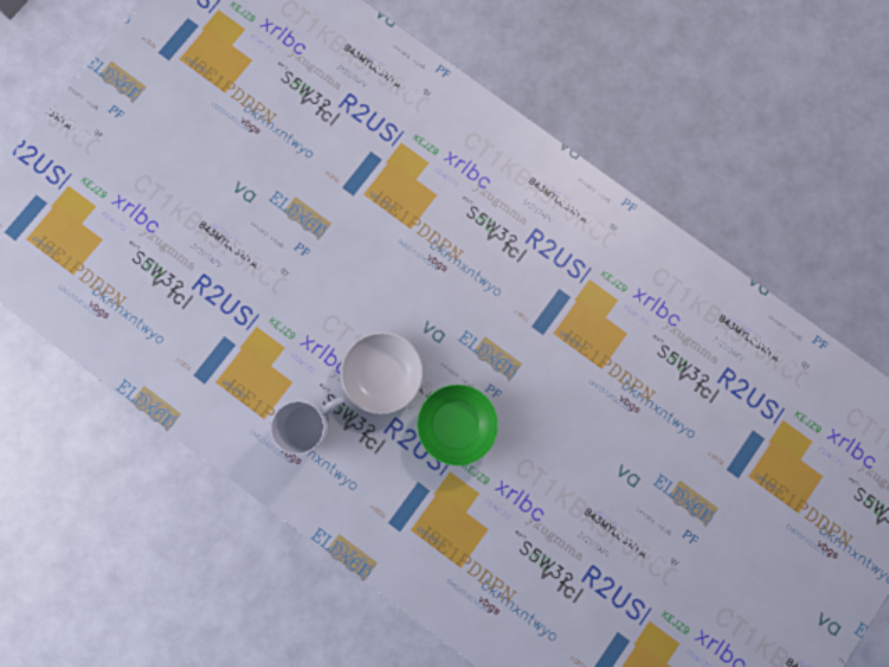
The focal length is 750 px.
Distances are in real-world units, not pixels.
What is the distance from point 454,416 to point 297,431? 24.4 cm
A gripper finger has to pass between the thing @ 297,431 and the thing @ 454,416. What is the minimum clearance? 11.4 cm
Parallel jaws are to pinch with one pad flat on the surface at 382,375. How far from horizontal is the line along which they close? 90°
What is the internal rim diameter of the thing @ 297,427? 7.5 cm
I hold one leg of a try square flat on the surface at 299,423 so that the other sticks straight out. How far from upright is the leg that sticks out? 0°
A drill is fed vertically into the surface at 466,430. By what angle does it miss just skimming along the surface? 90°
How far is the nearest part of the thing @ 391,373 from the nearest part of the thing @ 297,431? 0.9 cm
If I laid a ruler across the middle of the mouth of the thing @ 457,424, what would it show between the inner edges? 12.0 cm
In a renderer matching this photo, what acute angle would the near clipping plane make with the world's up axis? 82°
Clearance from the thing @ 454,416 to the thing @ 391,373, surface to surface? 1.7 cm
